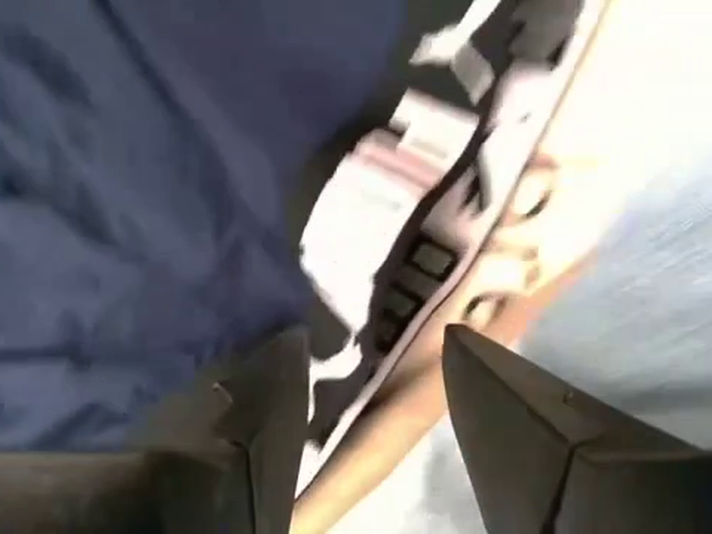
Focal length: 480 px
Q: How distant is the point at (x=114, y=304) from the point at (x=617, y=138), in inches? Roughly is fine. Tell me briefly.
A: Just about 7 inches.
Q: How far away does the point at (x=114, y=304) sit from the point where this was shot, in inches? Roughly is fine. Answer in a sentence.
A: I'd estimate 8 inches.
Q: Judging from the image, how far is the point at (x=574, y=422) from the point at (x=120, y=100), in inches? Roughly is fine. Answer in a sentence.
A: The distance is about 8 inches.
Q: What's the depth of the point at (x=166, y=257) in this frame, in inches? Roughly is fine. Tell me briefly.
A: About 7 inches from the camera.
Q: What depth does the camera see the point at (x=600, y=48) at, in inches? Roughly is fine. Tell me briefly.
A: Somewhere near 5 inches.
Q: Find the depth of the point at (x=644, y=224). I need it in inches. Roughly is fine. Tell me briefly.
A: 5 inches from the camera.
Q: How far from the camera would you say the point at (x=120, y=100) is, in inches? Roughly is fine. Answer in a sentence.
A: The point at (x=120, y=100) sits about 8 inches away.
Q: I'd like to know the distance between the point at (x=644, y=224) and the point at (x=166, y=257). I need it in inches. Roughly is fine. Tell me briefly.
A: 6 inches or so.
